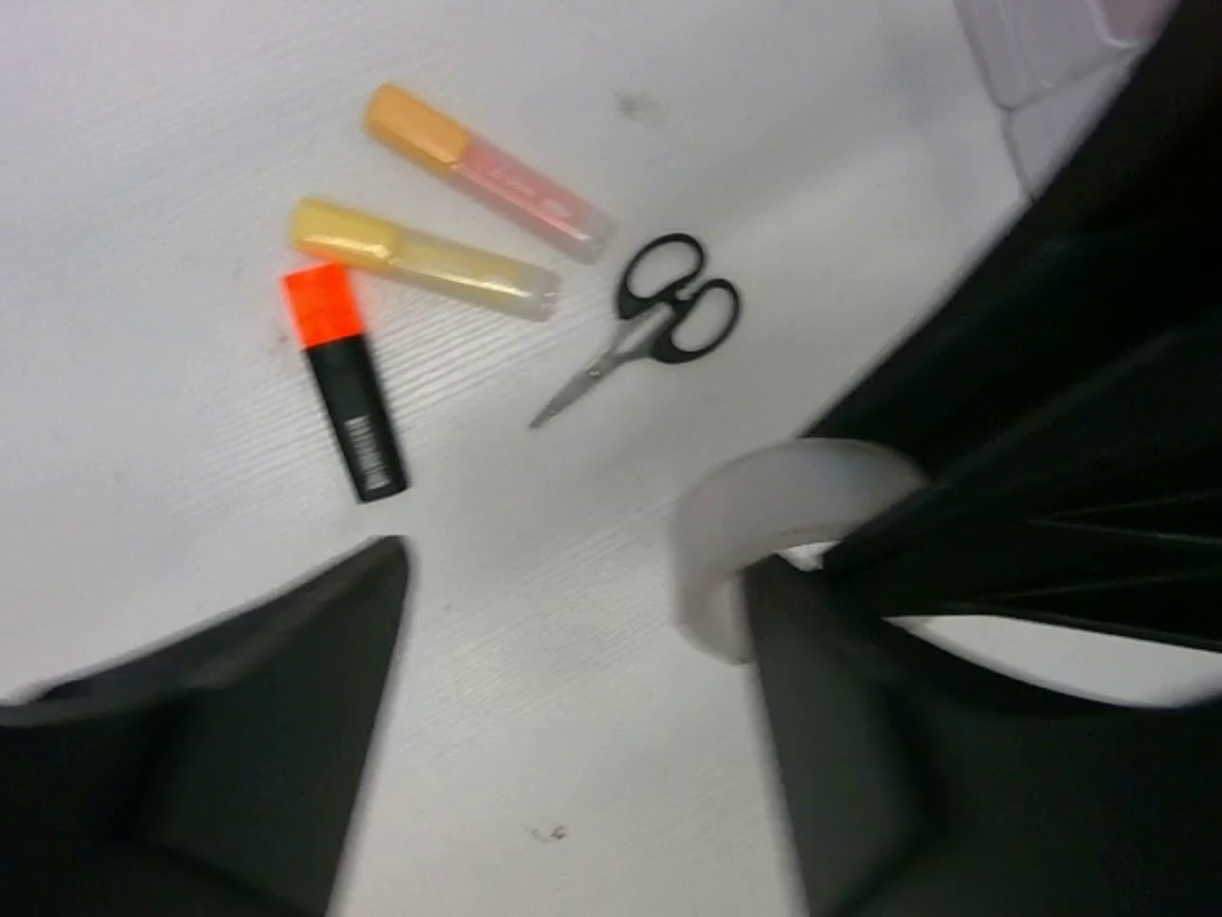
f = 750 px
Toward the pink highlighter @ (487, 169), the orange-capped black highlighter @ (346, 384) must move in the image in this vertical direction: up.
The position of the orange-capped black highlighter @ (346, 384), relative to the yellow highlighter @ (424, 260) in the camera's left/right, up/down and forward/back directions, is 3.3 centimetres left, 5.5 centimetres down and 0.3 centimetres back.
